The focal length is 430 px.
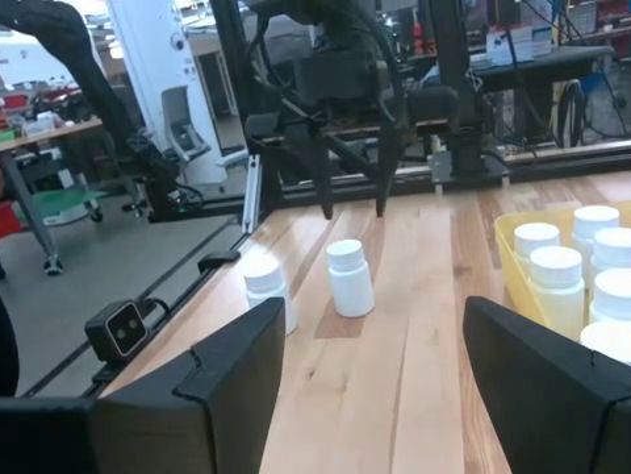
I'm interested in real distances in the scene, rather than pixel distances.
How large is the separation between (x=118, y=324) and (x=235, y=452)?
402 millimetres

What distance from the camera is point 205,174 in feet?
11.643

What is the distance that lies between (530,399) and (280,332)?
2.04 inches

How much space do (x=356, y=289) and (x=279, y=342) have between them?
1.061ft

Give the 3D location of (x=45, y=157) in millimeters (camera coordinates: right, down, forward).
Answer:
(-2044, -603, 3321)

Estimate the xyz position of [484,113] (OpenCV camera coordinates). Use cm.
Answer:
(26.8, -19.5, 66.6)

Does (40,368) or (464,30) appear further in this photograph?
(40,368)

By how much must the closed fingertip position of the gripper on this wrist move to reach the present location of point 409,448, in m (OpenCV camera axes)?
(0.045, 0.118, 0.165)

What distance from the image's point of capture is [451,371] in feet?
1.076

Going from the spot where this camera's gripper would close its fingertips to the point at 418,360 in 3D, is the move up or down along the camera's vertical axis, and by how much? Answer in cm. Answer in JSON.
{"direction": "down", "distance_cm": 8.2}

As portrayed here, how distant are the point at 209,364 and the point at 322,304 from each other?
397 mm

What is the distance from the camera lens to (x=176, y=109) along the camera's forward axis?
3.771 m

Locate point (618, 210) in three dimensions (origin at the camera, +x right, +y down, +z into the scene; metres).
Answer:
(0.277, -0.025, 0.376)

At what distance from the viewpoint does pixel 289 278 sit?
1.764 ft

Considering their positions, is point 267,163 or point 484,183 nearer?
point 484,183

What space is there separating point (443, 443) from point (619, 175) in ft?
1.868

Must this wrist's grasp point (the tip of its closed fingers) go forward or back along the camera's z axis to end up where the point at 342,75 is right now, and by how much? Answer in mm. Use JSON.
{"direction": "forward", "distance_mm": 205}

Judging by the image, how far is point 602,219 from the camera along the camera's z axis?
13.85 inches

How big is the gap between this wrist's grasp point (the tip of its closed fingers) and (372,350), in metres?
0.278

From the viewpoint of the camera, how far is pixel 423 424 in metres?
0.288

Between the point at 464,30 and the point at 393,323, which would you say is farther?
the point at 464,30

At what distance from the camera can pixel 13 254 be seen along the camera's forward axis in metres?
3.530

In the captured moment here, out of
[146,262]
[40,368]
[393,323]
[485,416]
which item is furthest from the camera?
[146,262]

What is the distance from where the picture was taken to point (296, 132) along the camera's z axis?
0.374m

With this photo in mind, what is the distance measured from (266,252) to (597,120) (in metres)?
3.630

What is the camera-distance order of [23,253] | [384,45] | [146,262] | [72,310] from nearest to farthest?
[384,45]
[72,310]
[146,262]
[23,253]

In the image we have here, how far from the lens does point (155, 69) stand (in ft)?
12.277
